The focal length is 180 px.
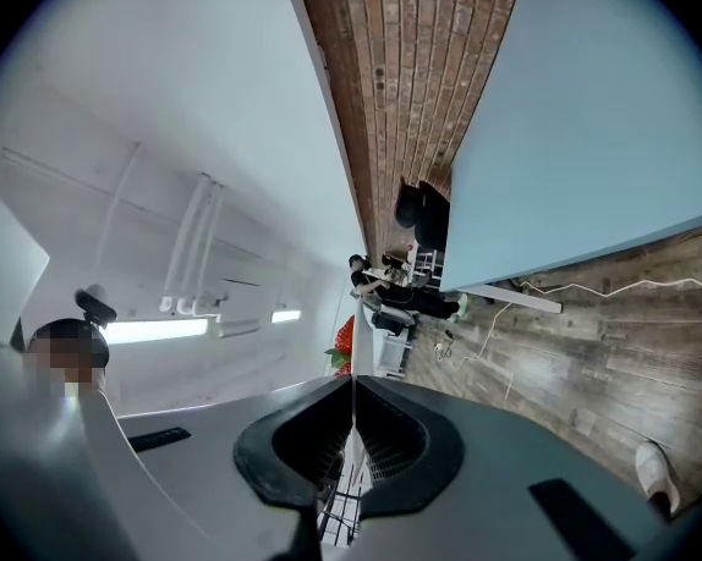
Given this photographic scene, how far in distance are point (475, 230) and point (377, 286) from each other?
1601mm

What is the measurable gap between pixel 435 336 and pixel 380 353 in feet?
7.03

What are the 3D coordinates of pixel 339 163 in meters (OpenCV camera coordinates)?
(-0.076, -0.749, 1.064)

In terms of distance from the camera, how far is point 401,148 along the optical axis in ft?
3.14

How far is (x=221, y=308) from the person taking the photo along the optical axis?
1.93 metres

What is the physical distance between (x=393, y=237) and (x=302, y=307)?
3.39 meters

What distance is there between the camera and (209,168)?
1.24m

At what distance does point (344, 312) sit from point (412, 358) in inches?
81.47

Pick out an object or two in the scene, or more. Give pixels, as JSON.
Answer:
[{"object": "plate", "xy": [354, 399]}, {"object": "strawberry", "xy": [343, 337]}]

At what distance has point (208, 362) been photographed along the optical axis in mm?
2368

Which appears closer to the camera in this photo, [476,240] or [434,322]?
[476,240]

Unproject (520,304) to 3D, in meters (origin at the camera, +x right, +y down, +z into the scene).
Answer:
(1.221, 0.173, 1.043)

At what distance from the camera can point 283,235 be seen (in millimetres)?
2962

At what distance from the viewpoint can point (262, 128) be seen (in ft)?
2.66

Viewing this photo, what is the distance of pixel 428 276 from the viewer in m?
1.32

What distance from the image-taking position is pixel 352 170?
1278 mm

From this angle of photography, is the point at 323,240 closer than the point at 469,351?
No

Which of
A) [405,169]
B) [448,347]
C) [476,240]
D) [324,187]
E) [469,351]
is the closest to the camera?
[476,240]
